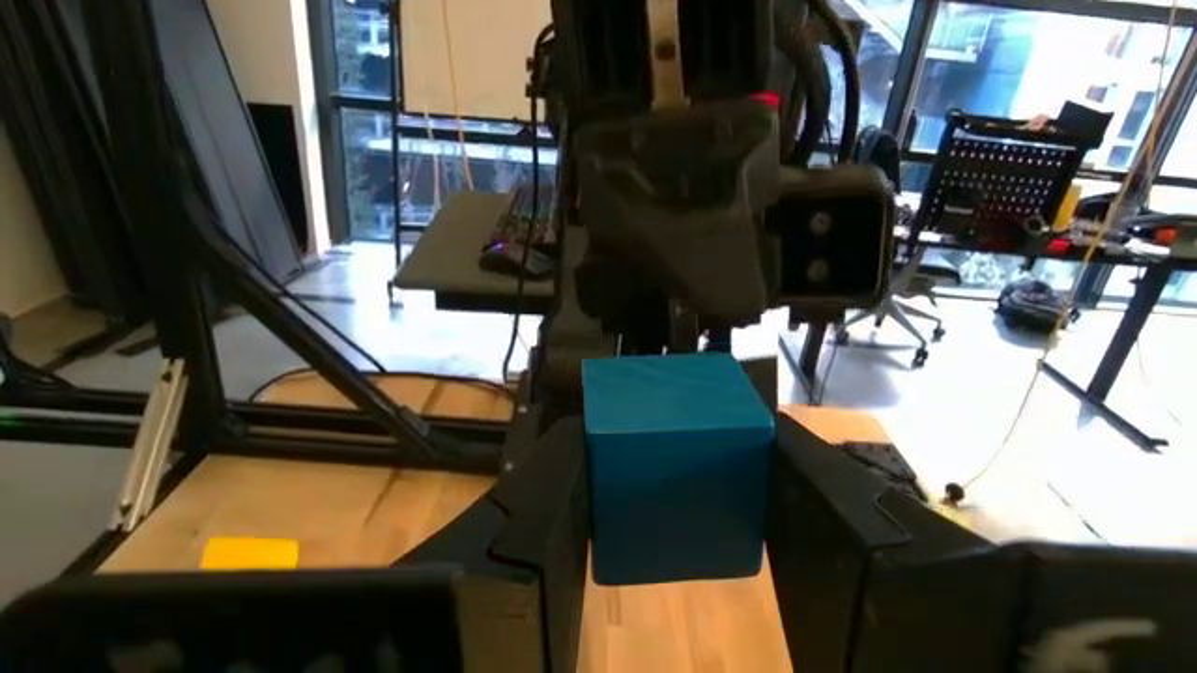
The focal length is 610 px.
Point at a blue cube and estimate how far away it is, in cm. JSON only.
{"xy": [676, 466], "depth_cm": 9.5}
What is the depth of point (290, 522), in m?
0.54
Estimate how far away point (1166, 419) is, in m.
2.77
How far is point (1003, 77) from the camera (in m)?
3.34
